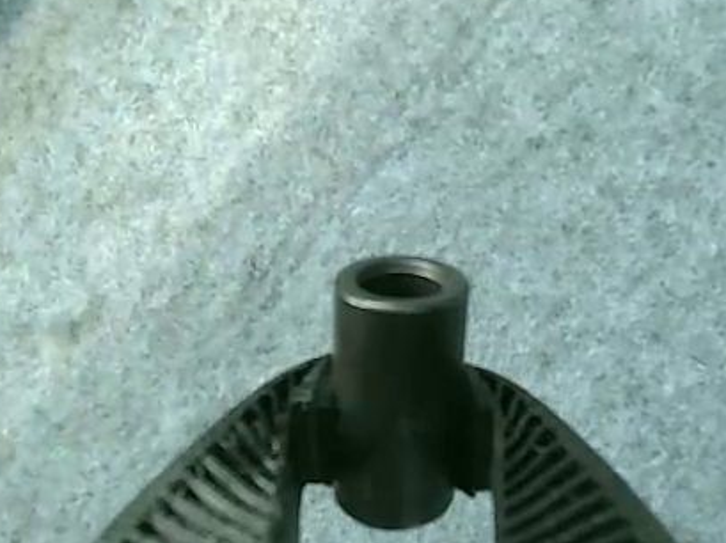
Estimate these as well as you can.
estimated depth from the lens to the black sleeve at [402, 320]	4.1 inches
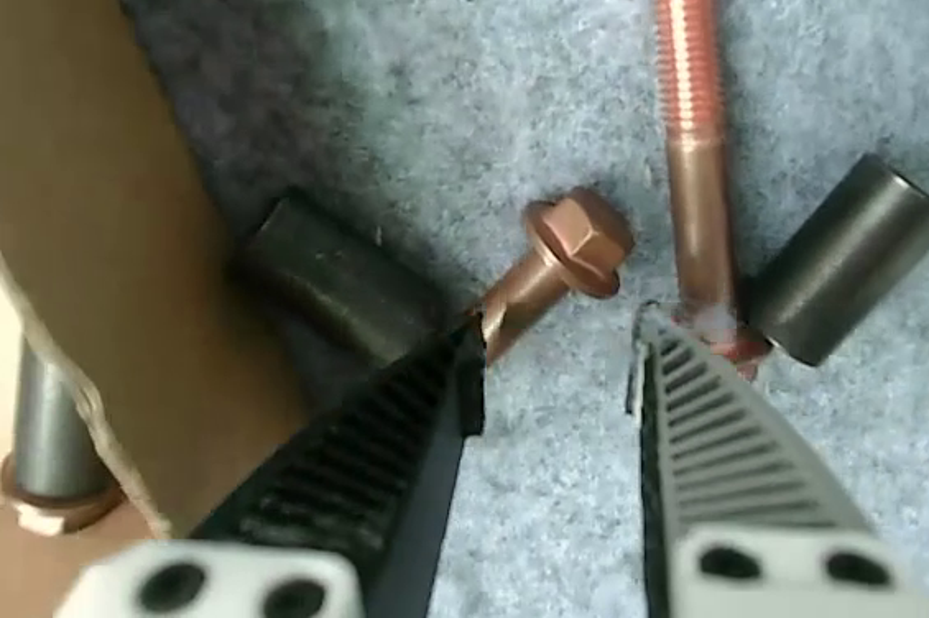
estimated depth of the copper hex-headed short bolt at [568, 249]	4.6 inches
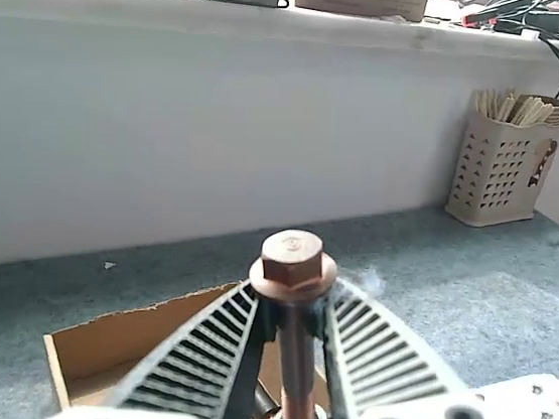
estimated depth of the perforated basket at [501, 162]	25.1 inches
